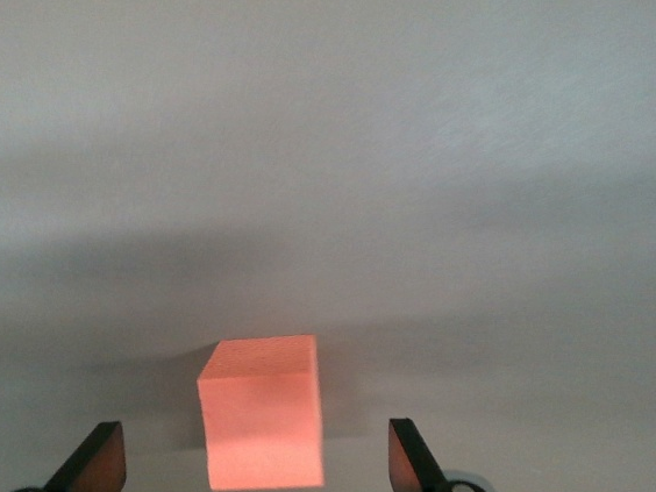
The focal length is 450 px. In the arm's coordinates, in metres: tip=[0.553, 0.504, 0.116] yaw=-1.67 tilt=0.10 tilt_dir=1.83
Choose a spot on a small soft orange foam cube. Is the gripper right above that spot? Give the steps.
Small soft orange foam cube: at (258, 389)
Going straight down, the gripper lands at: (273, 371)
Offset right in the image: about -0.006 m
Offset up in the image: about -0.007 m
Image right, in the arm's axes = (cos(yaw), sin(yaw)) = (cos(-1.67), sin(-1.67)) = (-0.099, -0.995)
Image up, in the arm's axes = (-sin(yaw), cos(yaw)) = (0.995, -0.099)
Move = offset right * image right + offset up * image up = -0.006 * (-0.099, -0.995) + (-0.007) * (0.995, -0.099) = (-0.006, 0.007) m
New position = tip + move = (0.553, 0.504) + (-0.006, 0.007) = (0.547, 0.511) m
Distance to move = sqrt((-0.006)^2 + 0.007^2) = 0.009 m
Lined up (within 0.02 m)? 0.009 < 0.02, so yes
